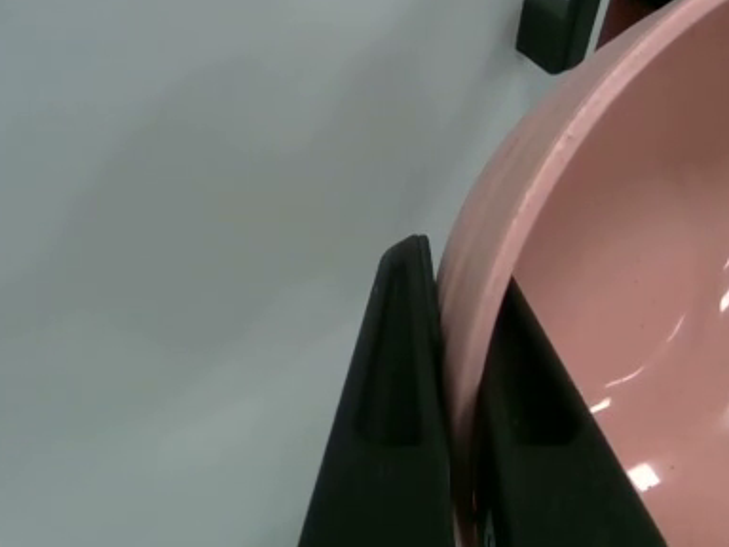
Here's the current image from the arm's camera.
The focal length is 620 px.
**Question:** How far does the point at <443, 37> lie from the point of view of this shot? Answer in a sentence.
**Answer:** The point at <443, 37> appears at a camera distance of 0.192 m.

**Question:** does the point at <633, 266> sit closer to the lens than the point at <185, 544> does
**Answer:** yes

**Question:** What is the Euclidean distance between the point at <443, 37> and the point at <684, 149>? Answer in a sentence.
**Answer:** The 3D distance between the point at <443, 37> and the point at <684, 149> comes to 0.081 m.

**Question:** Depth-wise, which is further back, the point at <179, 295> or the point at <684, 149>? Answer in a sentence.
**Answer:** Seen from the camera, of the point at <179, 295> and the point at <684, 149> the further one is the point at <179, 295>.

**Question:** What's the z-distance of the point at <204, 375> from the camera? Answer in a sentence.
**Answer:** The depth of the point at <204, 375> is 0.236 m.

**Question:** what is distance of the point at <597, 340> to the camera
Answer in a sentence.
**Answer:** The distance from the camera to the point at <597, 340> is 0.164 m.

**Question:** how far is it the point at <633, 266> to the point at <597, 340>
Answer in a sentence.
**Answer:** The 3D distance between the point at <633, 266> and the point at <597, 340> comes to 0.022 m.

